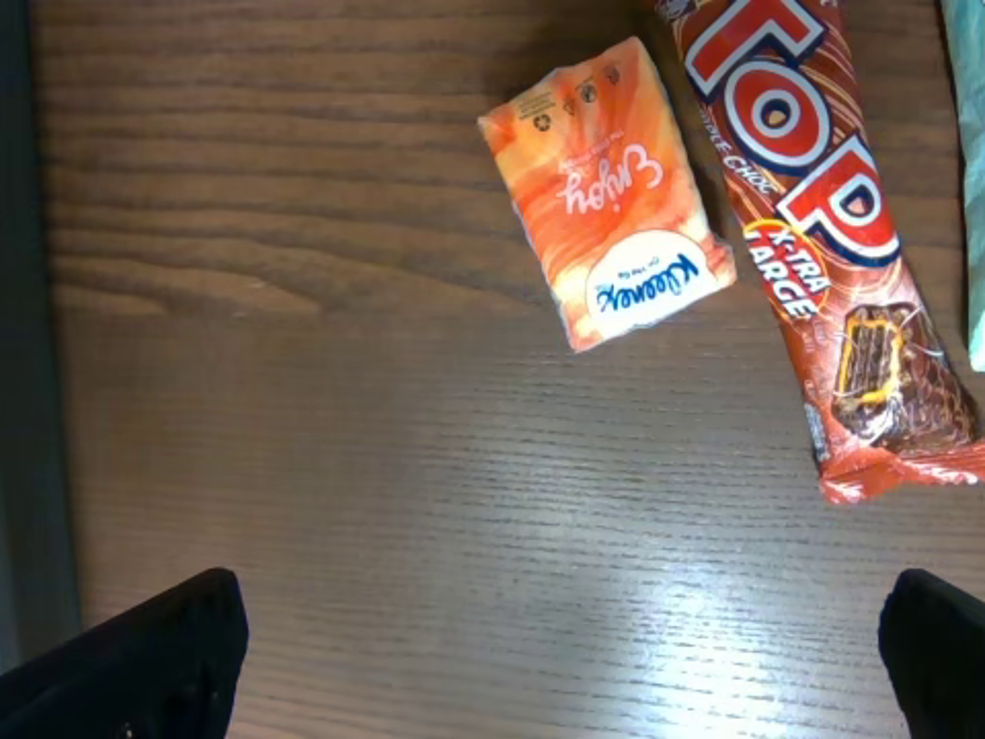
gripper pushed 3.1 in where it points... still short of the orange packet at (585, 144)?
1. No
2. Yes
2
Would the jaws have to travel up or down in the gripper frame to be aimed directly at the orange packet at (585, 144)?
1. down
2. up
2
